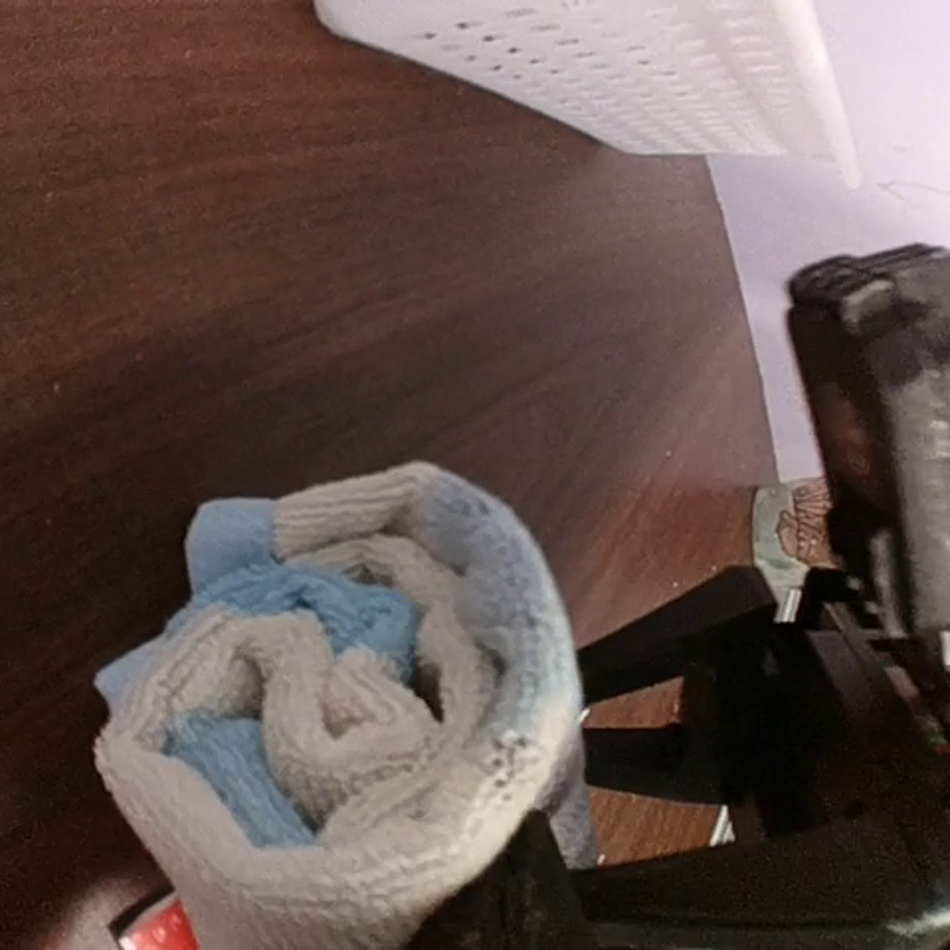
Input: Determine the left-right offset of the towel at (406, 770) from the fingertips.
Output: 1.2 cm to the left
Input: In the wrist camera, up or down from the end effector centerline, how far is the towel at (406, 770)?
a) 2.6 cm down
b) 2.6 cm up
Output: b)
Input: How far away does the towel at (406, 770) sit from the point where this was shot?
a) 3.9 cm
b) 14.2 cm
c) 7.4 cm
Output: c)
